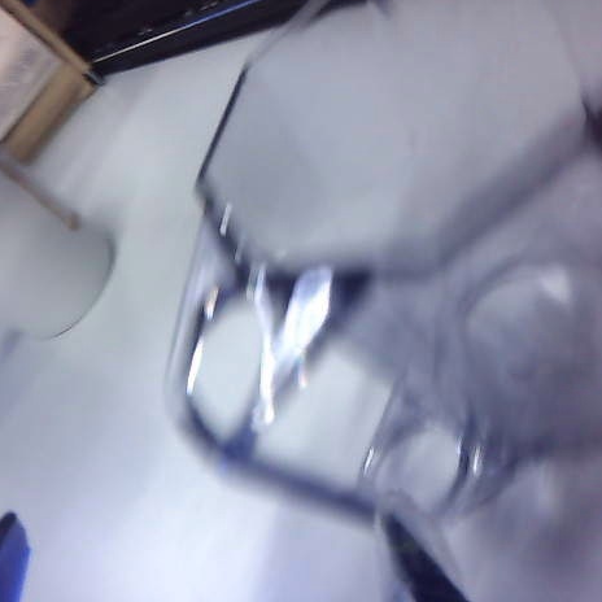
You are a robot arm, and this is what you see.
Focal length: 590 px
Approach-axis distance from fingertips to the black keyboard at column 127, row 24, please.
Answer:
0.40 metres
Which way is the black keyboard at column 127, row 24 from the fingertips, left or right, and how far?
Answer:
left: 0.09 metres
